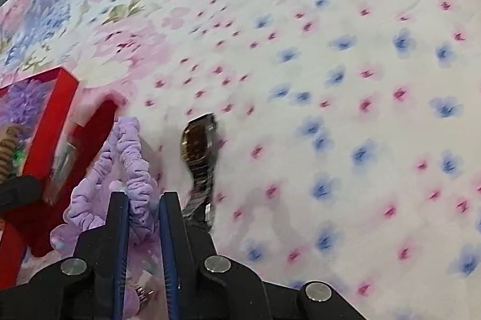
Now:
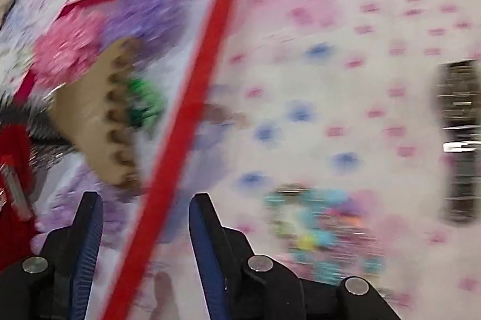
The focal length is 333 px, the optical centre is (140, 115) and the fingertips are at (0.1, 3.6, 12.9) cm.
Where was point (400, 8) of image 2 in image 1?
[181, 78]
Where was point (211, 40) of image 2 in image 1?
[49, 125]
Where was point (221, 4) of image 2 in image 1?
[54, 98]
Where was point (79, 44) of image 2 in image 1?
out of view
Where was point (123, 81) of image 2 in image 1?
[4, 157]
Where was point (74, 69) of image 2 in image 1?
out of view
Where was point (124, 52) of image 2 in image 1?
[7, 135]
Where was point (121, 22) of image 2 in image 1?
[5, 114]
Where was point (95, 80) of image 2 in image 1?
out of view
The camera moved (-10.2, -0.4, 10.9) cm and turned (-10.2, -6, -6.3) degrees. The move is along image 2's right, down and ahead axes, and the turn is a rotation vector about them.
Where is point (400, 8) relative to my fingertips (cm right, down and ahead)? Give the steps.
Match in image 1: (181, 78)
Lens distortion: too large to triangulate
Depth by eye ~ 16.1 cm
Right of the camera ~ 17.1 cm
Down from the camera ~ -7.1 cm
From the fingertips = (right, down, depth) - fingertips = (17.1, -7.1, 16.1) - (0.1, 3.6, 12.9) = (17.0, -10.7, 3.2) cm
Is that point where the fingertips would close? no
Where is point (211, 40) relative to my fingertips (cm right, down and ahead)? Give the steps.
Match in image 1: (49, 125)
Lens distortion: small
Without the rotation = (49, 125) rotated by (10.2, 6, 6.3) degrees = (87, 58)
Parallax in x = 87 - 211 = -124 px
Pixels from centre = 87 - 140 = -53 px
Depth = (focal length * move right - pixels from centre * move ahead) / parallax = (333 * (-10.2) - (-53) * 10.9) / (-124) = (-3396.6 - (-577.7)) / (-124) = -2818.9 / (-124) = 22.7 cm
Right of the camera ~ 5.0 cm
Down from the camera ~ -5.3 cm
From the fingertips = (right, down, depth) - fingertips = (5.0, -5.3, 22.7) - (0.1, 3.6, 12.9) = (4.9, -8.9, 9.8) cm
Is that point where the fingertips would close? no
